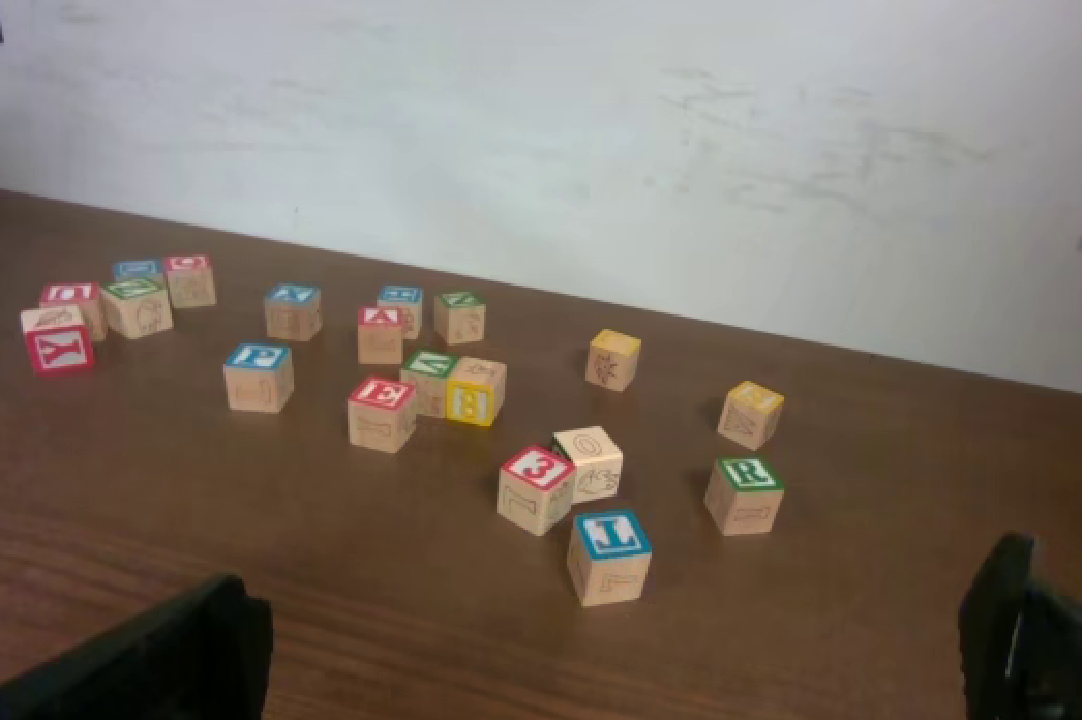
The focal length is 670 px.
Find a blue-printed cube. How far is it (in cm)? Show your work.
Position in the image: (261, 369)
Endpoints: (258, 344), (258, 410)
Size in pixels = 410 - 344 = 66 px
True size ≈ 4.1 cm
Distance = focal length * true size / size in pixels = 670 * 4.1 / 66 = 41.6 cm
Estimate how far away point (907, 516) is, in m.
0.41
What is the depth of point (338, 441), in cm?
39.7
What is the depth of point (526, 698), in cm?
27.1
